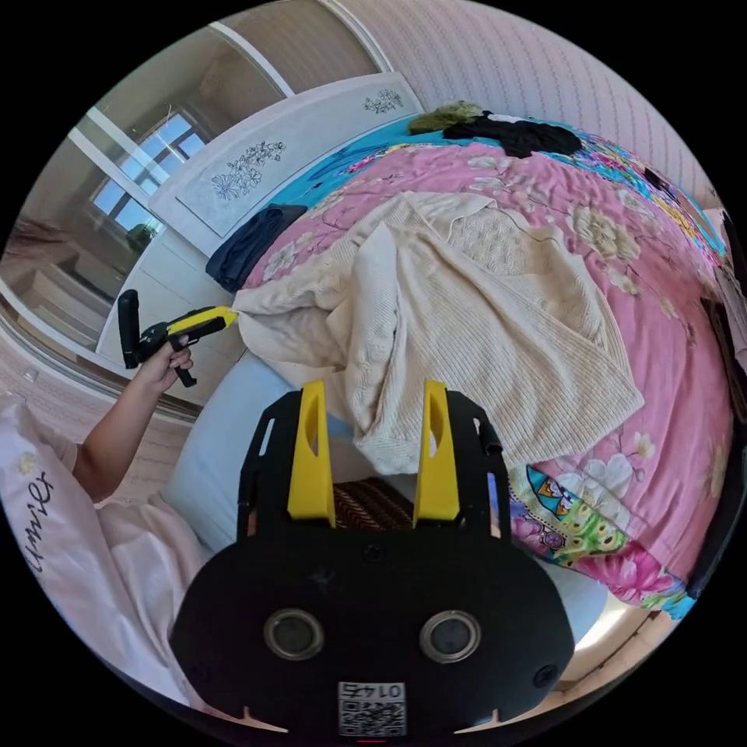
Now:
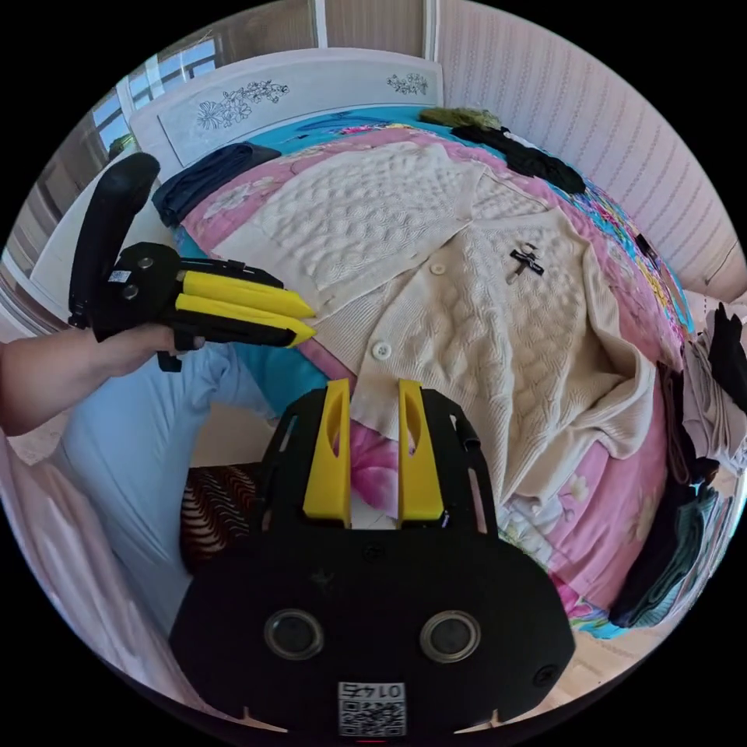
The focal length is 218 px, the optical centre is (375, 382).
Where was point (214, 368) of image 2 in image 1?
hidden
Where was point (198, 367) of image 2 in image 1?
hidden
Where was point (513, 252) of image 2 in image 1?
[535, 239]
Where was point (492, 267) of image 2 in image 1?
[520, 260]
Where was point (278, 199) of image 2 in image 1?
[325, 252]
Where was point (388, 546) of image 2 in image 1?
on the gripper
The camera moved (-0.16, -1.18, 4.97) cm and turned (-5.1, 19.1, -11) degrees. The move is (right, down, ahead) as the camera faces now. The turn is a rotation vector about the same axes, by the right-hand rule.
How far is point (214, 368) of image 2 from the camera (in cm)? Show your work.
Match in image 1: hidden, so can't triangulate
Depth ≈ 29.5 cm
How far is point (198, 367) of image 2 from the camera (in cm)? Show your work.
Match in image 1: hidden, so can't triangulate
Depth ≈ 26.5 cm
